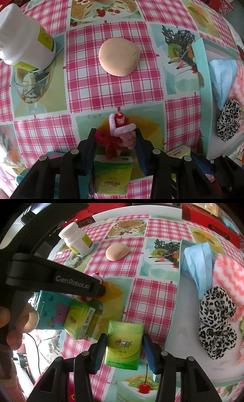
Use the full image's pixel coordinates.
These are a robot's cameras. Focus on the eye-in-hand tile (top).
### Report the depth value at point 79,91. (in inches)
5.0 inches.

### Relative to the camera, is point 185,85 farther off than point 115,170? Return a boolean.
True

### How distant is point 175,84 from point 202,100? (in inches)
2.3 inches.

